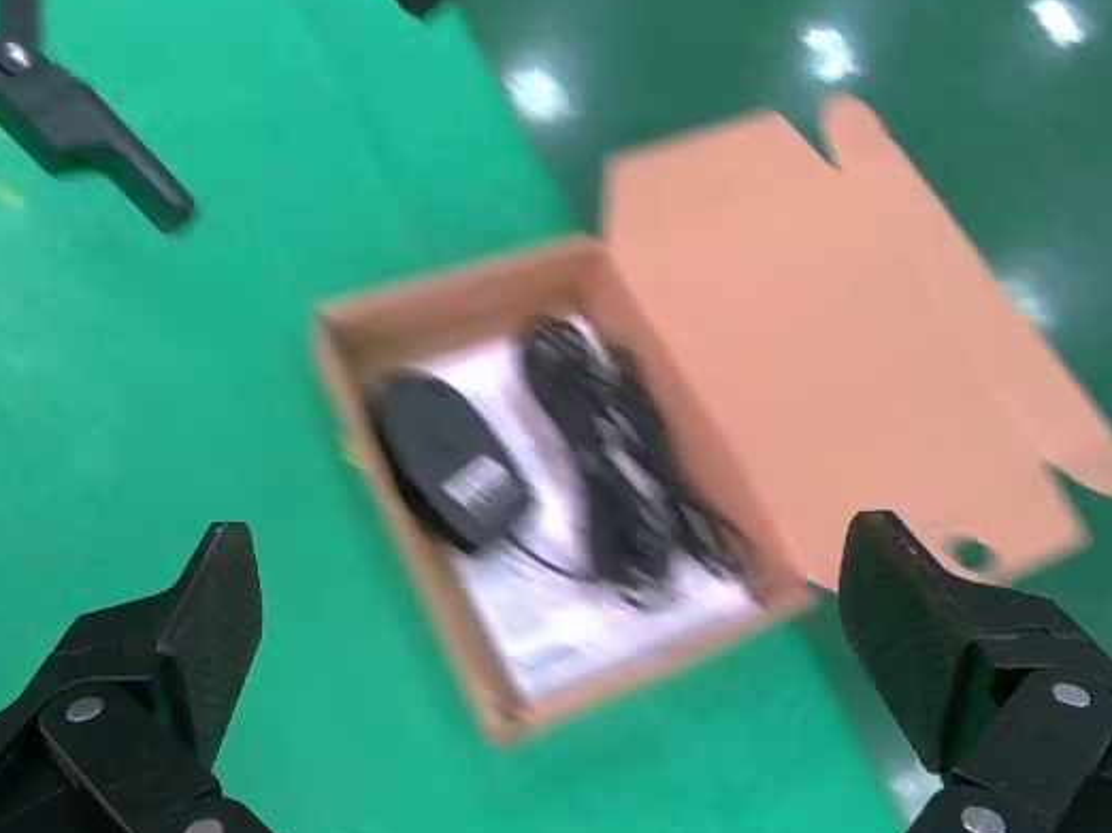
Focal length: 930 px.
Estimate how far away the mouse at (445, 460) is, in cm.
52.9
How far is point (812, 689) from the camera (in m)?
0.515
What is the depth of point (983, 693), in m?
0.110
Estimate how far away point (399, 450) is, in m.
0.513
